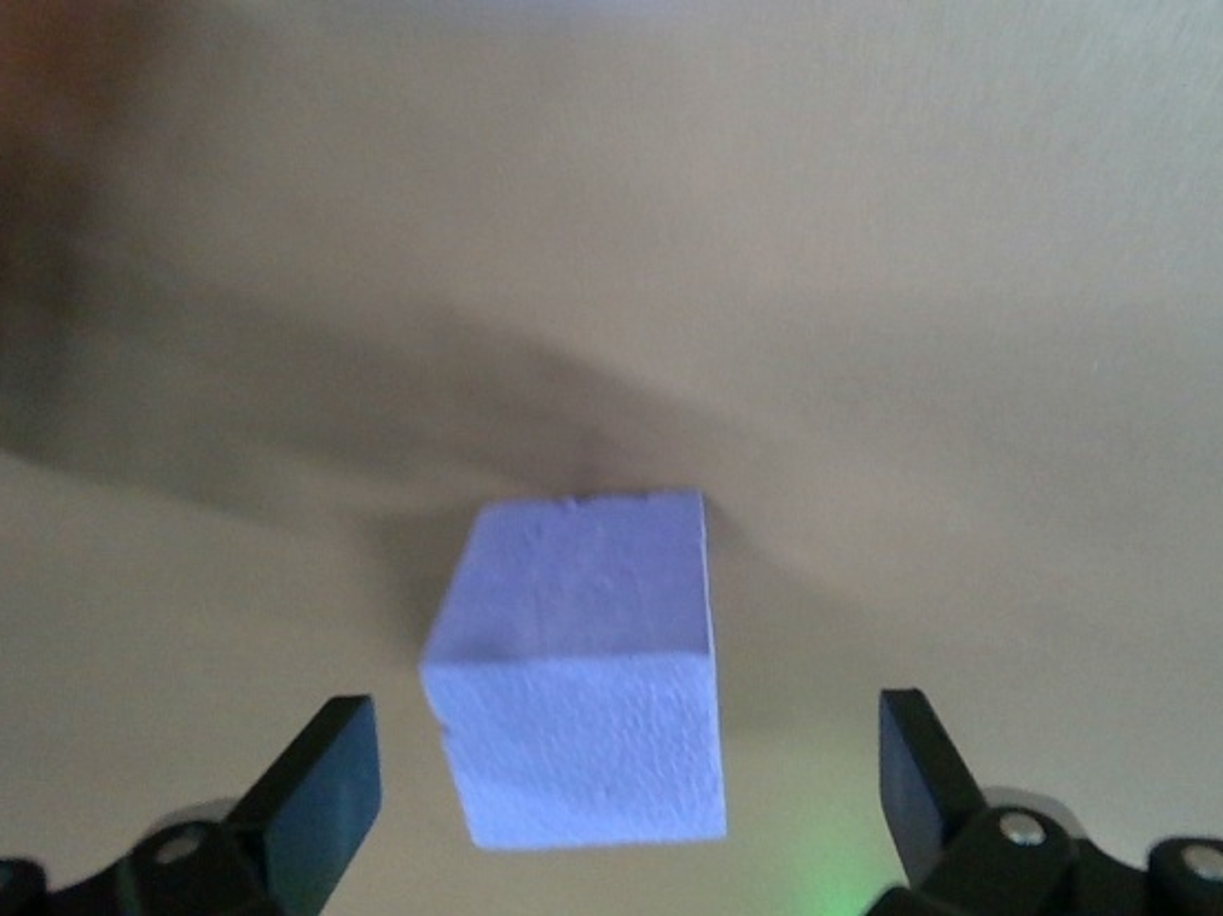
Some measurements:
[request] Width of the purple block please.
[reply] 5.7 centimeters
